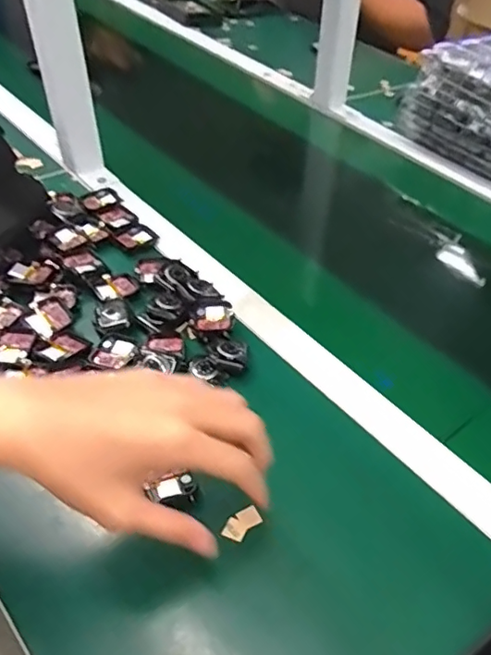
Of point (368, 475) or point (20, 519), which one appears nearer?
point (368, 475)

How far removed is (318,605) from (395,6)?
4.548 feet

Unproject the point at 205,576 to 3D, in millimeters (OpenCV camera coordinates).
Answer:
(-33, 210, 419)

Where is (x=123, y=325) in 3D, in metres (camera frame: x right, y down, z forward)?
(-0.113, 0.005, 0.529)

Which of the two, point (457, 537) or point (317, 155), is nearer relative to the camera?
point (457, 537)

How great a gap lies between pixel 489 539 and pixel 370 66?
3.114ft

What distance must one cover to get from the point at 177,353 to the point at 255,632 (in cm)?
25.3

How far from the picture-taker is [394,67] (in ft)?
3.541

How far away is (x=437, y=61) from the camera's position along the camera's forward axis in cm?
84.8

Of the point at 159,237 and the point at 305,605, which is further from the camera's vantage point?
the point at 159,237

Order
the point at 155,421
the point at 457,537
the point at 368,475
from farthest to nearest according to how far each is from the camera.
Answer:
the point at 368,475 → the point at 457,537 → the point at 155,421

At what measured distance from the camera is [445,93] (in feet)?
2.700

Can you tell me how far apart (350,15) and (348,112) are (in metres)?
0.126

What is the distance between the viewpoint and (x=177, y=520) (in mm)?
316

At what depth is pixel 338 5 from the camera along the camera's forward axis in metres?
0.889

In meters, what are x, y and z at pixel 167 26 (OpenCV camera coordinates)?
(-0.151, -0.598, 1.289)

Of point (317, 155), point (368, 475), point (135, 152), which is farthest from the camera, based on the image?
point (317, 155)

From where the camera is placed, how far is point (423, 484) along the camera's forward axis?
410 mm

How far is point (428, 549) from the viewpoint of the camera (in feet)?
1.252

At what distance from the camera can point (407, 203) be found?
0.949 m

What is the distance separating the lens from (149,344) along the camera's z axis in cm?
51.3

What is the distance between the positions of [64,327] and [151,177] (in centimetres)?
39.4

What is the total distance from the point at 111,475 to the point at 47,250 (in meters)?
0.396
